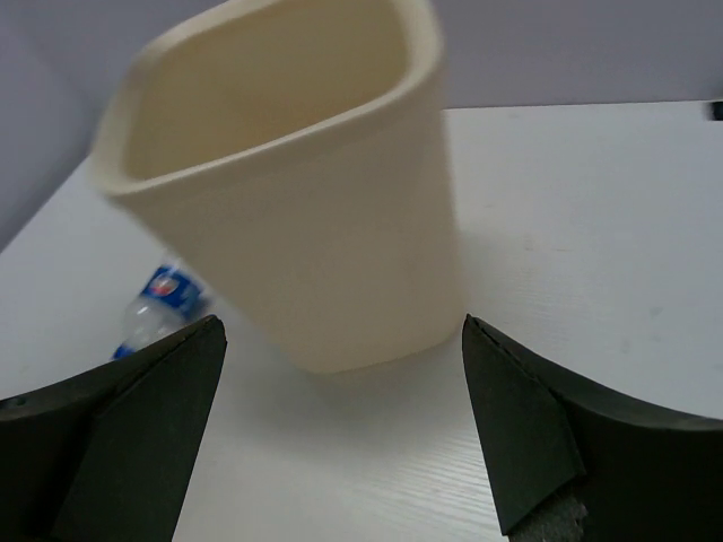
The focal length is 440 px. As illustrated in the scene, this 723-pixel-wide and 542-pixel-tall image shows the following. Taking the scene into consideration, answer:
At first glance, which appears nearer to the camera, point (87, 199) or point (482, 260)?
point (482, 260)

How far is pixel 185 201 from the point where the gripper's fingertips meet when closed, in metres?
0.130

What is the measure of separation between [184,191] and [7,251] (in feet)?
2.335

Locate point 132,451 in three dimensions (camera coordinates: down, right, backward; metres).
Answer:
(0.036, -0.048, -0.092)

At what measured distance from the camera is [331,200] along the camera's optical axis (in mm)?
242

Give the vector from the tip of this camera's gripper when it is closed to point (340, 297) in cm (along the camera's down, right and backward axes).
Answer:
(-0.2, -0.9, -16.7)

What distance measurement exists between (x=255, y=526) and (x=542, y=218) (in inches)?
15.63

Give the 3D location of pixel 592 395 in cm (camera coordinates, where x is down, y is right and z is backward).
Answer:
(2.2, 4.3, -8.1)

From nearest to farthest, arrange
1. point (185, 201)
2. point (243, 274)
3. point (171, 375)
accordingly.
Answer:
1. point (171, 375)
2. point (185, 201)
3. point (243, 274)

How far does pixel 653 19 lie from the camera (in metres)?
0.450

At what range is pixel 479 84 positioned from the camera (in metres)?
0.563

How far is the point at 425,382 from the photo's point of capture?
1.294 feet

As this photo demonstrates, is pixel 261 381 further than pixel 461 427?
Yes

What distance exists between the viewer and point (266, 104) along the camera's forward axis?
1.256 ft

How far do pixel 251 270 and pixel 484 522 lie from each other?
0.245 metres

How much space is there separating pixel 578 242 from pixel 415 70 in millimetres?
295

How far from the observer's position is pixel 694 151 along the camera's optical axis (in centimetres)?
45.5

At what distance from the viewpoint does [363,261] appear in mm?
290

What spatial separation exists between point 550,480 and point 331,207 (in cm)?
19.0

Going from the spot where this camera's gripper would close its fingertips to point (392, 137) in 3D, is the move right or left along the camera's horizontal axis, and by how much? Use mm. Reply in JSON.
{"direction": "right", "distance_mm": 22}

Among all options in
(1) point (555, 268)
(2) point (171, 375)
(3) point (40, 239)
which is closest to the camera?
(2) point (171, 375)

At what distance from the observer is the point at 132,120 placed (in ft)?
0.963

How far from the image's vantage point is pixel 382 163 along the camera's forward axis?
0.764ft

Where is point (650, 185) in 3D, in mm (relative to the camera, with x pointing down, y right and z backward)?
(-94, 294, -446)

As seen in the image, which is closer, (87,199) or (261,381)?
(261,381)

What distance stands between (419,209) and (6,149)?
33.28 inches

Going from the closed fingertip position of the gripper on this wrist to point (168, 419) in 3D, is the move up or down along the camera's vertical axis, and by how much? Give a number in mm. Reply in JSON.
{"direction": "down", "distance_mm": 18}
